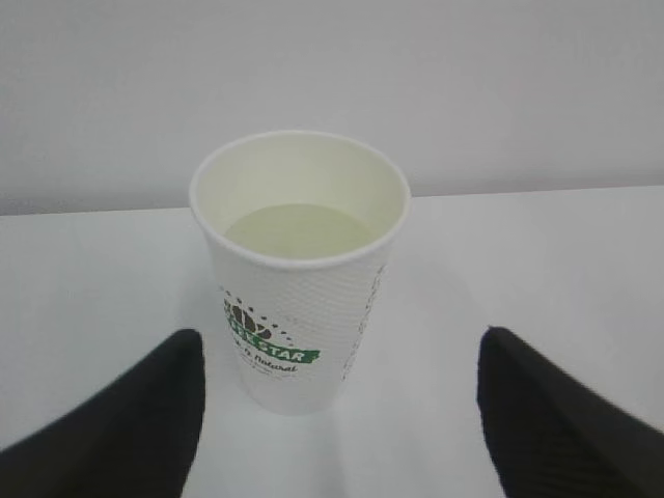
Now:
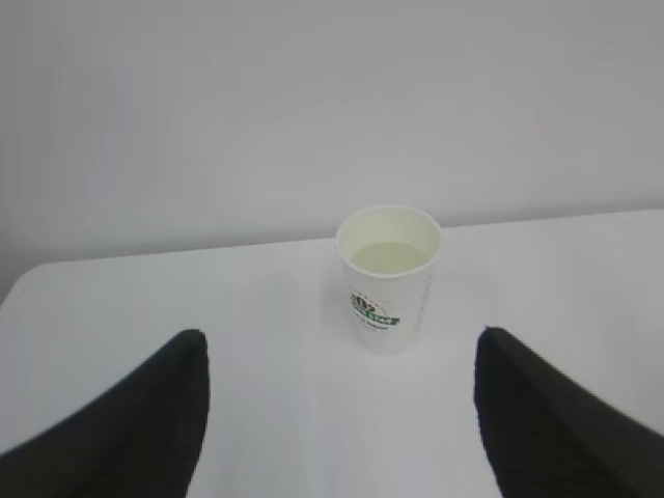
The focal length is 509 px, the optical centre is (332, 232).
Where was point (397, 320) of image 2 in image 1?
[315, 353]
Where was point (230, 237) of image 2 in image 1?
[40, 203]
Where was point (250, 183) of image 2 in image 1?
[65, 105]
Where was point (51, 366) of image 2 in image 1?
out of view
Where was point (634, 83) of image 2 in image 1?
out of view
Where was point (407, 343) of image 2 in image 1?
[330, 393]
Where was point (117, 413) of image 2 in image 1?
on the gripper
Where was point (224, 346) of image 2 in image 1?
out of view
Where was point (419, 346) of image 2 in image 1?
[351, 393]
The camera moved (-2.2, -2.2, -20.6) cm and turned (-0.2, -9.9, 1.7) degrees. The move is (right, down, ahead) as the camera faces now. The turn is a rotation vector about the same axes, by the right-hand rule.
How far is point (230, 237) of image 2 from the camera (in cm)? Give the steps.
In image 1: (40, 203)
Lens distortion: small
With the camera's turn undone = (40, 203) rotated by (0.2, 9.9, -1.7) degrees = (147, 210)
Shift in x = 147 - 230 = -83 px
Pixels from centre = 147 - 332 = -185 px
Depth = (focal length * move right - pixels from centre * move ahead) / shift = (509 * (-2.2) - (-185) * (-20.6)) / (-83) = (-1119.8 - 3811) / (-83) = -4930.8 / (-83) = 59.4 cm
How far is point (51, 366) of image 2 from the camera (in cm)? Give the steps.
In image 1: out of view, so can't triangulate
Depth by eye: about 47.5 cm
